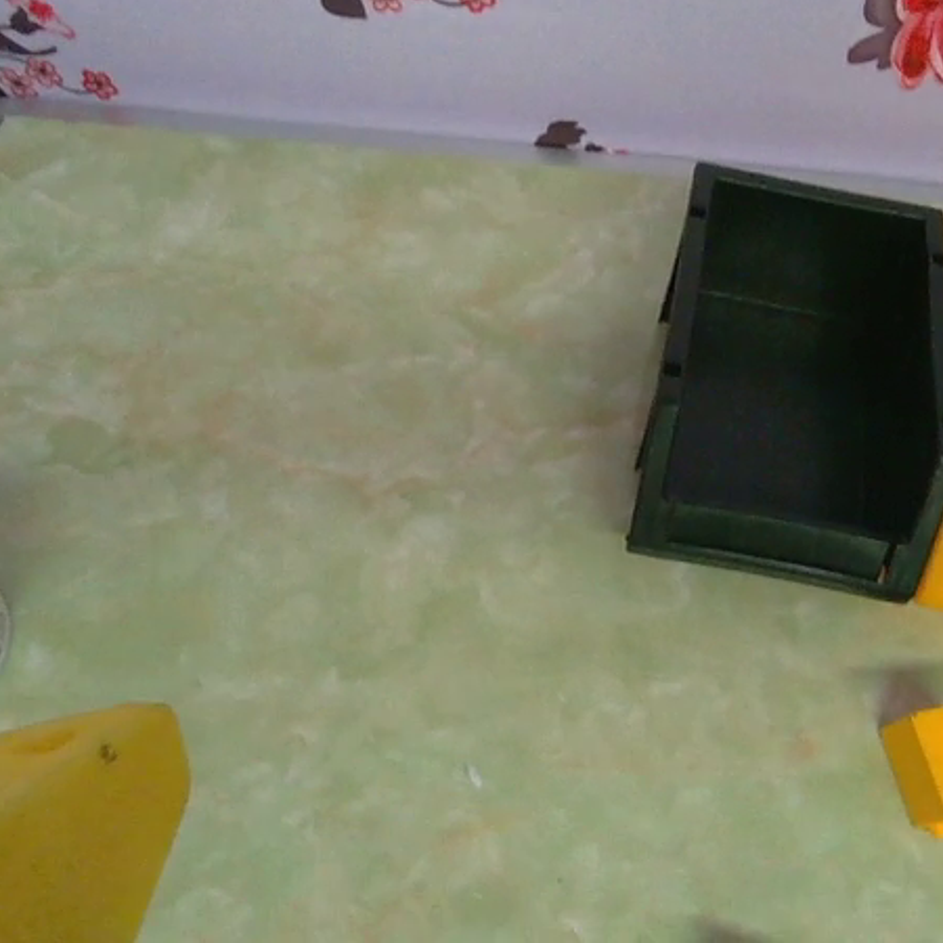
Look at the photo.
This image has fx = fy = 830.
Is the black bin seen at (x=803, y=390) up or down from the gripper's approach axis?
Down.

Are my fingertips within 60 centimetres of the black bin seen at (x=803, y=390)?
Yes.

